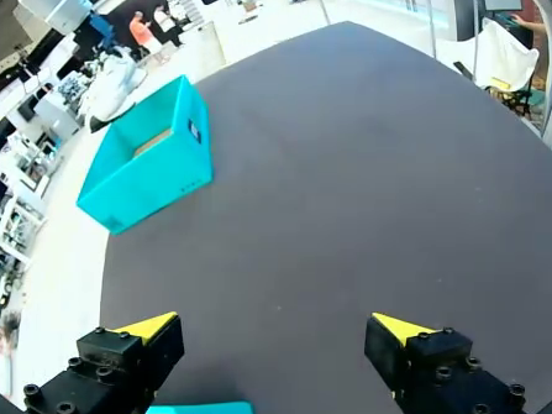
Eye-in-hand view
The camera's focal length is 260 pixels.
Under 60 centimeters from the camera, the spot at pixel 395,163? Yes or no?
Yes.

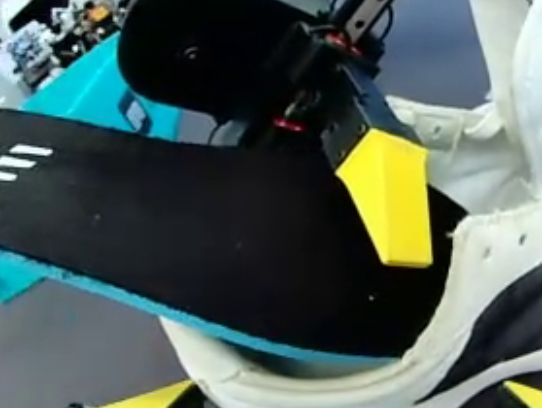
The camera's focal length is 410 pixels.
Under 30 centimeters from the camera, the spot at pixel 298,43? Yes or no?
Yes.

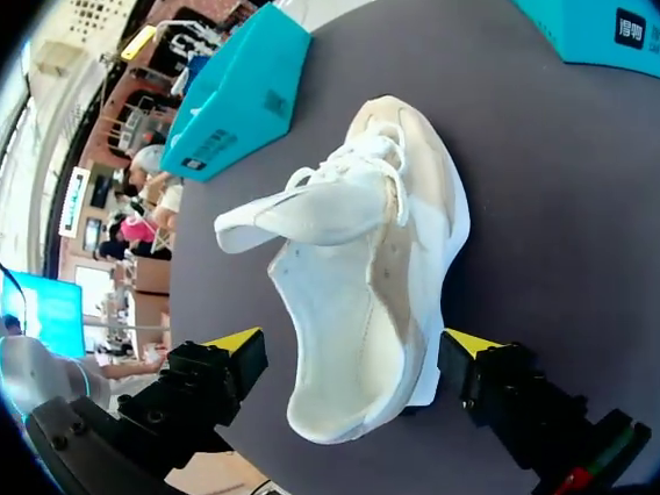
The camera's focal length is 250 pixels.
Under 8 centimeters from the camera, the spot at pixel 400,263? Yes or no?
No.

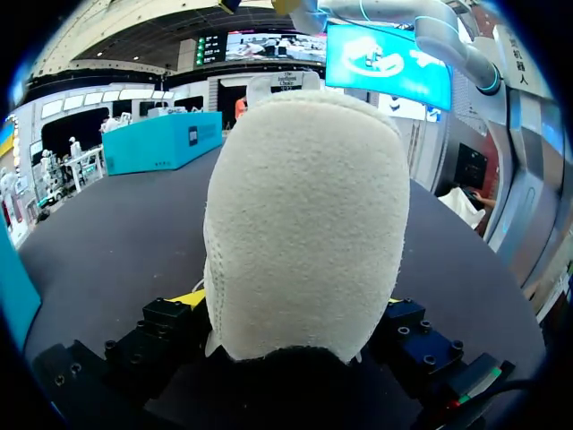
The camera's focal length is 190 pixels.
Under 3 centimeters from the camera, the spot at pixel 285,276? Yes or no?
No.

